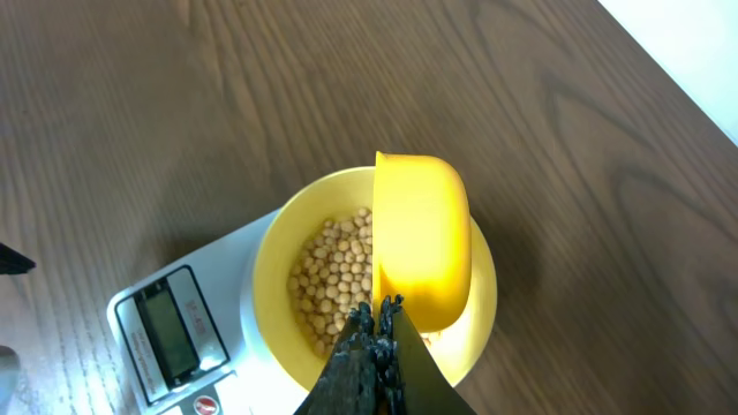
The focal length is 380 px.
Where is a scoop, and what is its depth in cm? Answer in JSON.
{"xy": [421, 226], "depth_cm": 11.4}
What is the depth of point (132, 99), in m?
0.303
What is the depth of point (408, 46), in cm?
33.1
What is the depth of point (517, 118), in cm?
31.3
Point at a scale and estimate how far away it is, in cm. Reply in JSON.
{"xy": [203, 369], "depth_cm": 22.7}
